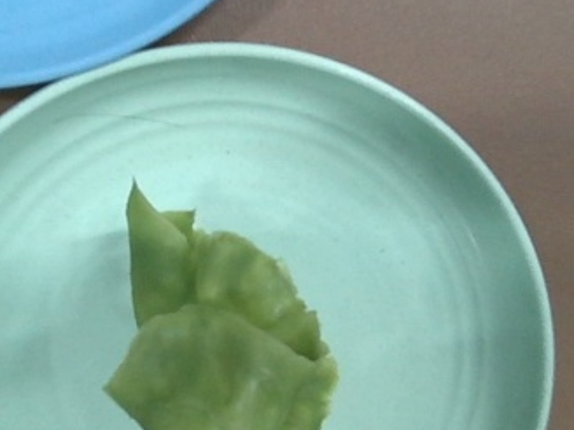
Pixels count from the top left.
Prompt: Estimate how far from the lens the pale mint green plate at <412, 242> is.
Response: 220 mm

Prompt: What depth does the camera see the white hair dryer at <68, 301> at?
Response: no white hair dryer visible

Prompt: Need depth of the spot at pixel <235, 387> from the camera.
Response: 141 mm

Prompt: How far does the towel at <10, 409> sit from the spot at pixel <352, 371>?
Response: not in frame

